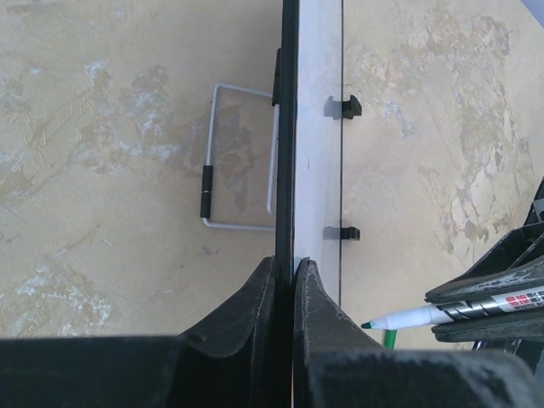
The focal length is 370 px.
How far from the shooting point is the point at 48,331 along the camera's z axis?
33.5cm

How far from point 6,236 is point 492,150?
0.60 metres

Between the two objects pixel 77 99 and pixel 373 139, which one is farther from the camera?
pixel 373 139

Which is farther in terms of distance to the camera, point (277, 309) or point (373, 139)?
point (373, 139)

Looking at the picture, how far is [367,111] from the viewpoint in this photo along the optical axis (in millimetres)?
457

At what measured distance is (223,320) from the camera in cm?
8.7

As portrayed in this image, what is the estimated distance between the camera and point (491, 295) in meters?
0.14

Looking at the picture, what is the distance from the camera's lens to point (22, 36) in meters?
0.35

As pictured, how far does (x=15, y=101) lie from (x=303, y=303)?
1.194 ft

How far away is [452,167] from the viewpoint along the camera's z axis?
1.606 ft

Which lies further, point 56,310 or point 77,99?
point 77,99

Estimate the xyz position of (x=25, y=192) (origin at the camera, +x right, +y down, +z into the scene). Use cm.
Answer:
(-21.6, -1.0, 34.1)

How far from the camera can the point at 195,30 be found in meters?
0.40

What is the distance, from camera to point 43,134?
35.1 cm

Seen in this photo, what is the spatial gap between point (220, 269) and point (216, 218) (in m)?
0.05

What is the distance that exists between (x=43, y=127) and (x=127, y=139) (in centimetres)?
6.9

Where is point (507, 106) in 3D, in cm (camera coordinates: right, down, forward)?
(37.0, -15.3, 53.7)
